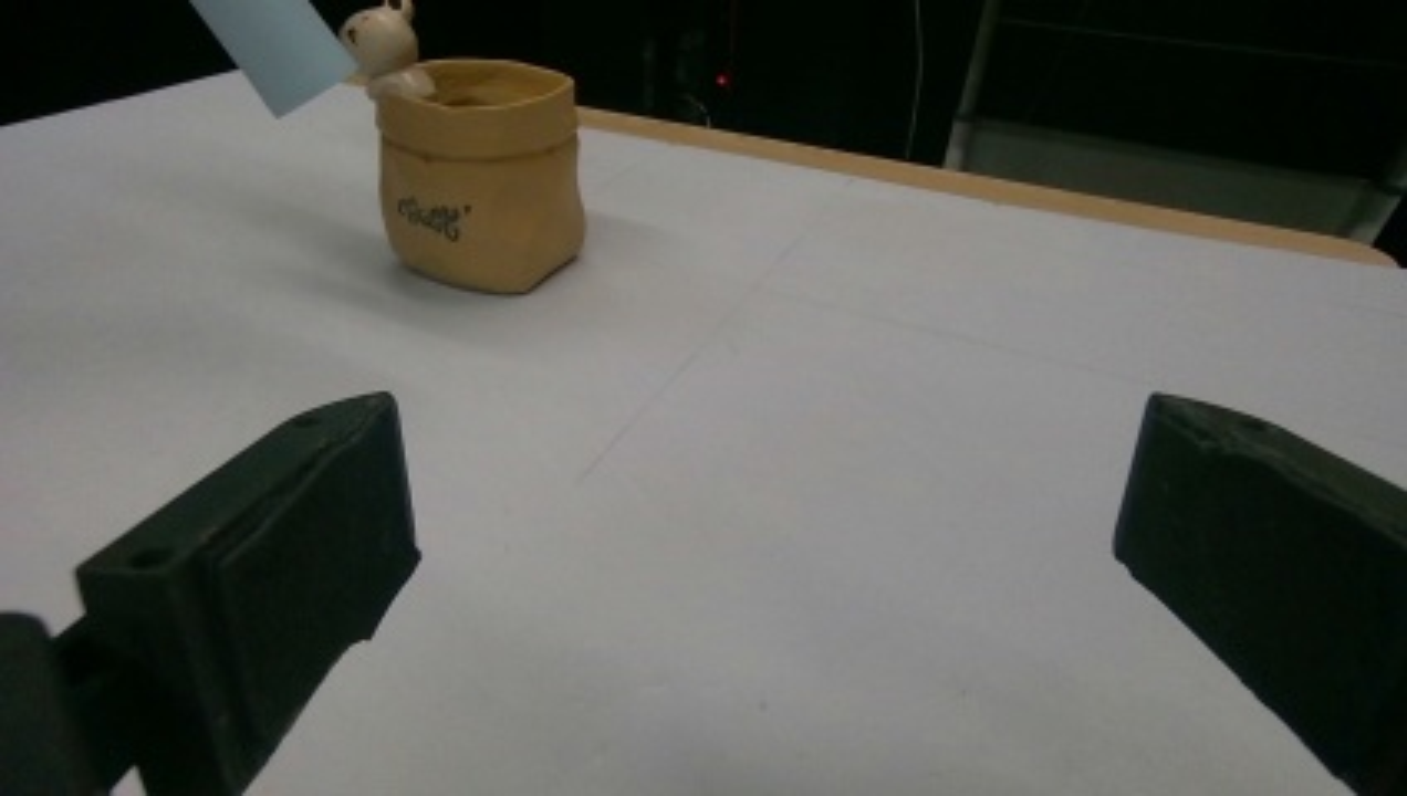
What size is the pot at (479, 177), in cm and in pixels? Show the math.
Real span ≈ 9.9 cm
Edges: (475, 62), (485, 291)
Apparent span = sqrt((485 - 475)^2 + (291 - 62)^2) = 229 px
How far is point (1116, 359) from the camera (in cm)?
26.8
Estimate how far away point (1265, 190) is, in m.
1.363
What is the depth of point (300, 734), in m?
0.150
